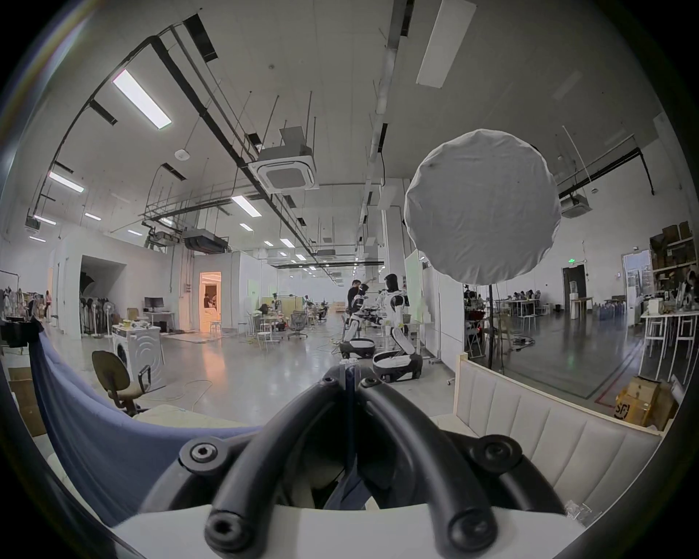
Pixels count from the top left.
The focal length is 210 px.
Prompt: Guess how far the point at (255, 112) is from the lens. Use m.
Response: 3.333 m or so.

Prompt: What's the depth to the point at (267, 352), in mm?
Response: About 4652 mm.

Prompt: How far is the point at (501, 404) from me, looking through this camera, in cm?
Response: It's roughly 60.6 cm from the lens.

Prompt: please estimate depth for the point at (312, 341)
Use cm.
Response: Close to 594.2 cm.

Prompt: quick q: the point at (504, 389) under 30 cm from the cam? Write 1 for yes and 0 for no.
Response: 0

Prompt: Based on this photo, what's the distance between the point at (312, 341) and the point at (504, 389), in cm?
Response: Around 577.8 cm, point to point.

